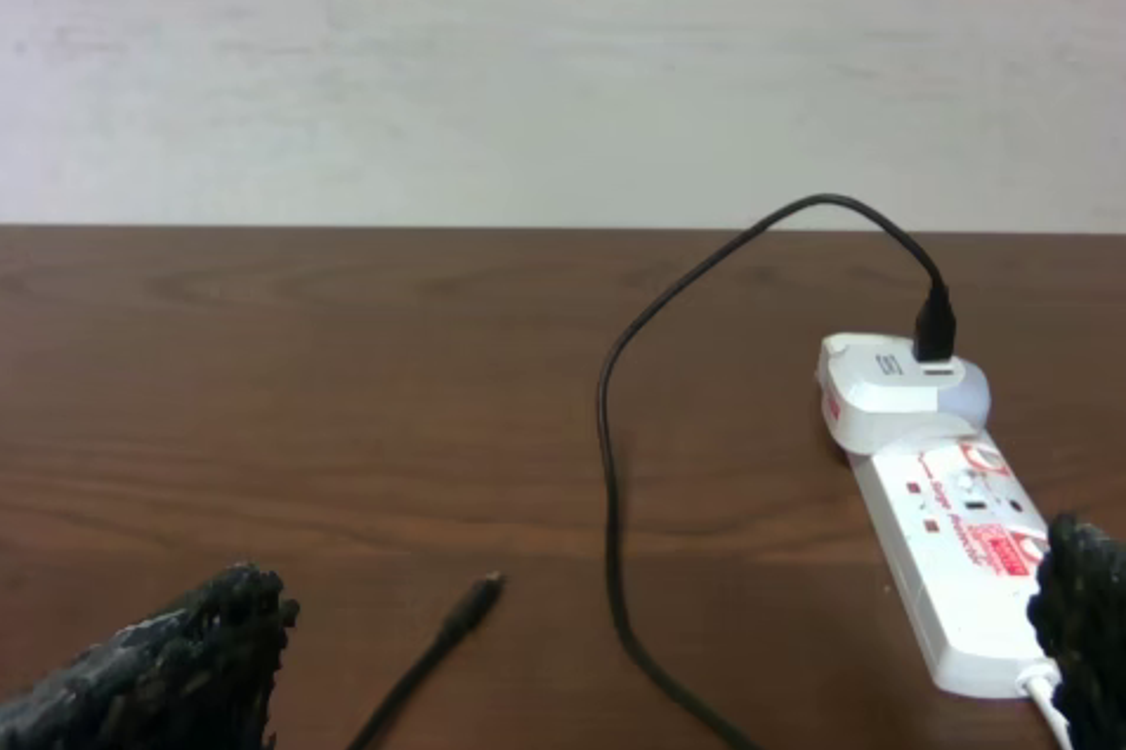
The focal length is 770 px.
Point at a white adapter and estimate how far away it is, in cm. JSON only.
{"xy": [959, 524], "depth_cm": 28.5}
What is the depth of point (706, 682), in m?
0.268
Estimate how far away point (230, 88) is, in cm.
56.9
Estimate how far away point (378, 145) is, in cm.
58.5
